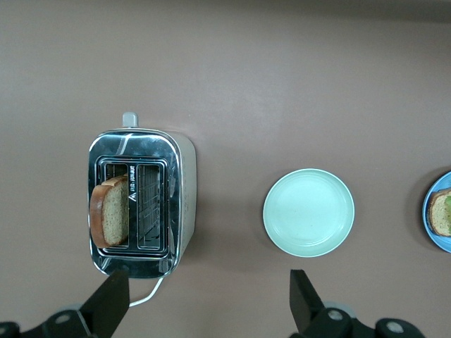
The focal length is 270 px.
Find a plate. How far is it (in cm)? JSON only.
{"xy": [309, 204], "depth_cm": 60.7}
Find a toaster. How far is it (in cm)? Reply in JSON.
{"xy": [156, 158], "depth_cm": 42.6}
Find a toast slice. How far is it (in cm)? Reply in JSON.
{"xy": [108, 204], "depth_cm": 41.0}
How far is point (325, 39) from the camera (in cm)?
57.3
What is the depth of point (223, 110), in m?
0.596
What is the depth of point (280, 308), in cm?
64.2
